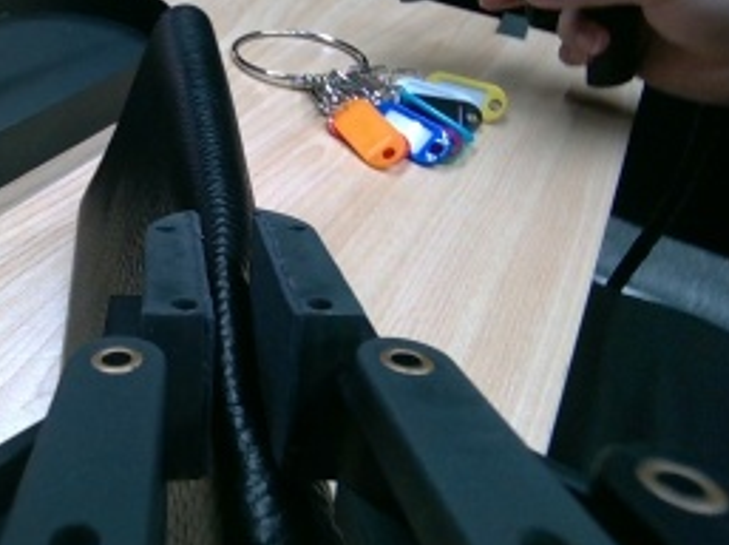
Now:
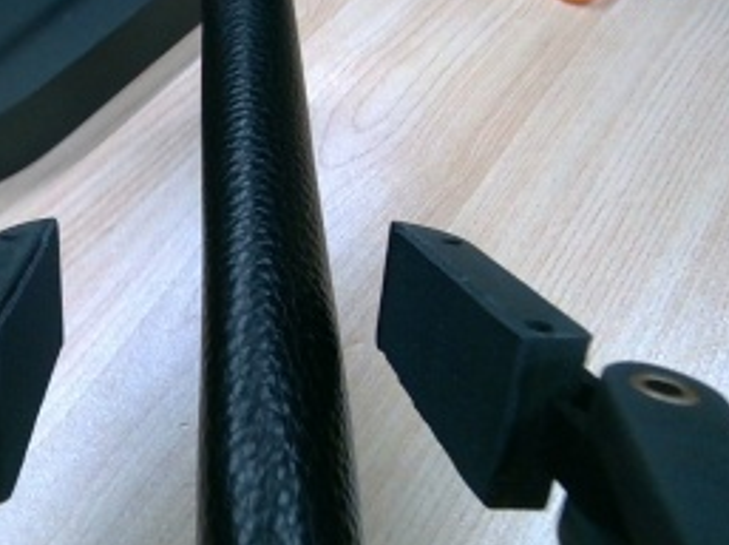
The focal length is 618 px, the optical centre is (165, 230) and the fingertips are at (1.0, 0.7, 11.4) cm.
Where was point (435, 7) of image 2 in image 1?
[274, 157]
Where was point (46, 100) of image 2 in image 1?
out of view
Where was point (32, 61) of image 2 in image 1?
out of view
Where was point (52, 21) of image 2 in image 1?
out of view
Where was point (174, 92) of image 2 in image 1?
[47, 197]
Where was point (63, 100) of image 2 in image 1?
out of view
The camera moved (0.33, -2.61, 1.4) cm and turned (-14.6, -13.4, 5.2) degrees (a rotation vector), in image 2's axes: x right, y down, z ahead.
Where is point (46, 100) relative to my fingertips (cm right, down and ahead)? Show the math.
In image 1: out of view, so can't triangulate
Estimated depth ≈ 23.3 cm
Right of the camera = (x - centre x) · depth / focal length = (46 - 165) · 23.3 / 618 = -4.5 cm
Down from the camera = (y - centre y) · depth / focal length = (100 - 230) · 23.3 / 618 = -4.9 cm
Offset = (right, down, depth) - fingertips = (-4.5, -4.9, 23.3) - (1.0, 0.7, 11.4) = (-5.5, -5.6, 11.9) cm
Between the fingers? no
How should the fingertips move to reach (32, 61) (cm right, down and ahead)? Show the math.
In image 1: out of view, so can't triangulate
Estimated depth ≈ 28.5 cm
Right of the camera = (x - centre x) · depth / focal length = (32 - 165) · 28.5 / 618 = -6.1 cm
Down from the camera = (y - centre y) · depth / focal length = (61 - 230) · 28.5 / 618 = -7.8 cm
Offset = (right, down, depth) - fingertips = (-6.1, -7.8, 28.5) - (1.0, 0.7, 11.4) = (-7.1, -8.5, 17.1) cm
Between the fingers? no
